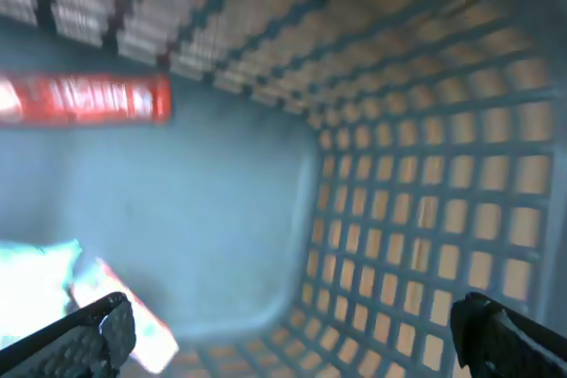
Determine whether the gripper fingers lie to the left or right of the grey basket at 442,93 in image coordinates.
left
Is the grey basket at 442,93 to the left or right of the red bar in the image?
right
